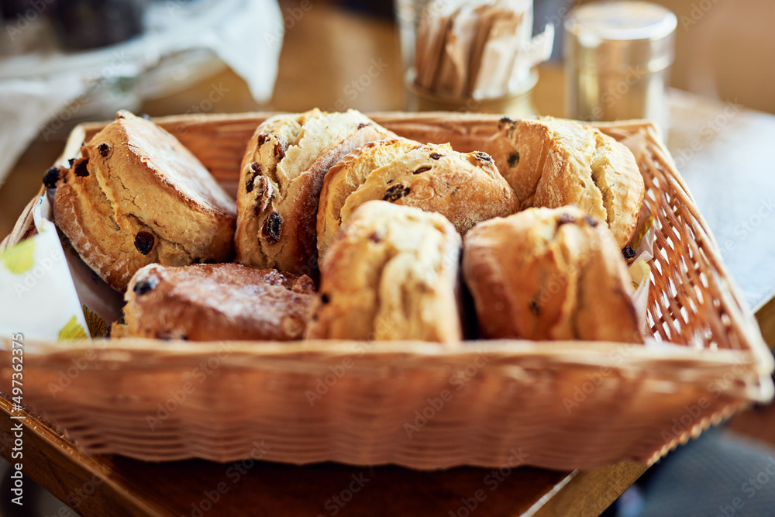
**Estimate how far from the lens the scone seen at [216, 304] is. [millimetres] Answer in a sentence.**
Measured from the camera, the scone seen at [216, 304] is 305mm away.

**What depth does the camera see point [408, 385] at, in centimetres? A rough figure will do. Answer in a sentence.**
Along the camera's viewing axis, point [408, 385] is 27cm out.

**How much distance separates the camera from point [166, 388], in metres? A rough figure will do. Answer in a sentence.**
The depth of point [166, 388] is 0.28m.

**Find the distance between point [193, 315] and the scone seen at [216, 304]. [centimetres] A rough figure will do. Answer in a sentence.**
From point [193, 315] to the scone seen at [216, 304] it is 1cm.

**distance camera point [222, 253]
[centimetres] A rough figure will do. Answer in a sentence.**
The range from the camera to point [222, 253] is 38cm.

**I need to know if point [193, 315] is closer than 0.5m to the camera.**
yes

